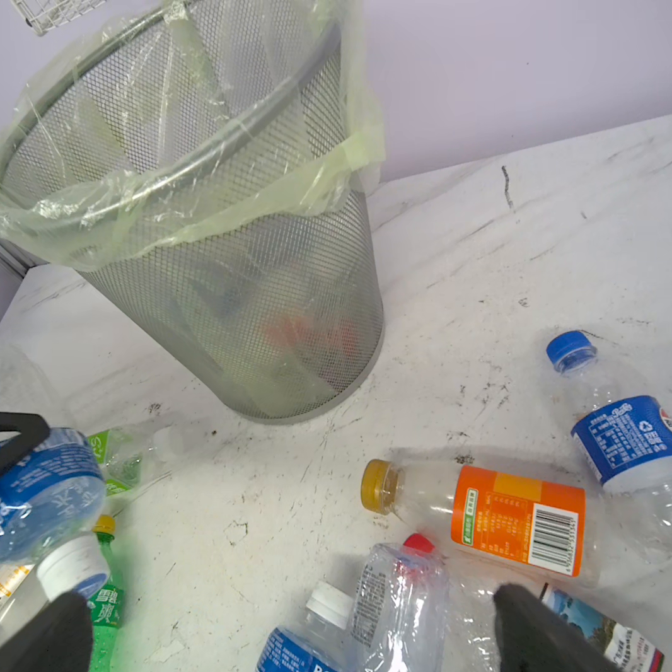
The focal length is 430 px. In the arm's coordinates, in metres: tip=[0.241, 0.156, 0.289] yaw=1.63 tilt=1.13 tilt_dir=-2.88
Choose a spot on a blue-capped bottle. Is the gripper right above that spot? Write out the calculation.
Blue-capped bottle: at (669, 505)
Where the gripper would land: (420, 659)
Gap right in the picture ~ 0.158 m
Gap up in the picture ~ 0.070 m
Picture right, in the arm's axes = (cos(yaw), sin(yaw)) = (cos(1.63), sin(1.63)) = (-0.059, 0.998)
Picture up, in the arm's axes = (-sin(yaw), cos(yaw)) = (-0.998, -0.059)
Move = gap right * picture right + gap up * picture up = 0.158 * (-0.059, 0.998) + 0.070 * (-0.998, -0.059) = (-0.079, 0.154) m
Target = tip + move = (0.241, 0.156) + (-0.079, 0.154) = (0.162, 0.310) m
Length of the move = sqrt((-0.079)**2 + 0.154**2) = 0.173 m
Lined up (within 0.02 m)? 0.173 >= 0.02, so no
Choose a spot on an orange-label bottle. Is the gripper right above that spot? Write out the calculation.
Orange-label bottle: at (518, 518)
Where the gripper would land: (420, 659)
Gap right in the picture ~ 0.074 m
Gap up in the picture ~ 0.071 m
Picture right, in the arm's axes = (cos(yaw), sin(yaw)) = (cos(1.63), sin(1.63)) = (-0.059, 0.998)
Picture up, in the arm's axes = (-sin(yaw), cos(yaw)) = (-0.998, -0.059)
Move = gap right * picture right + gap up * picture up = 0.074 * (-0.059, 0.998) + 0.071 * (-0.998, -0.059) = (-0.075, 0.070) m
Target = tip + move = (0.241, 0.156) + (-0.075, 0.070) = (0.166, 0.226) m
Length of the move = sqrt((-0.075)**2 + 0.070**2) = 0.103 m
Lined up (within 0.02 m)? 0.103 >= 0.02, so no
